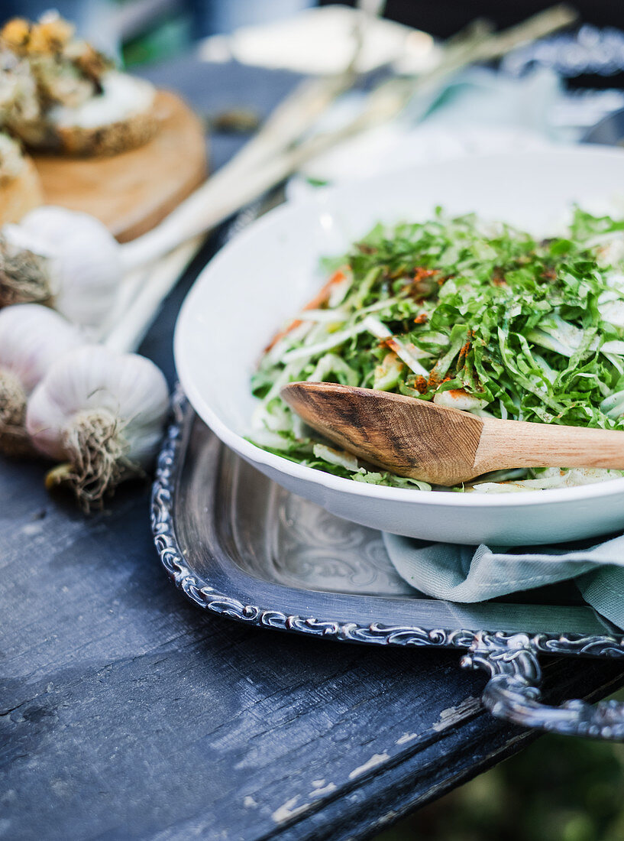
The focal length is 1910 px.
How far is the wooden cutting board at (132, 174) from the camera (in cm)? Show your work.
Opposite edges: (44, 202), (200, 120)
Physical size ≈ 8.7 cm
Apparent size = √((200 − 44)² + (202 − 120)²) = 176 px
Depth = focal length × physical size ÷ apparent size = 1910 × 8.7 ÷ 176 = 94.4 cm
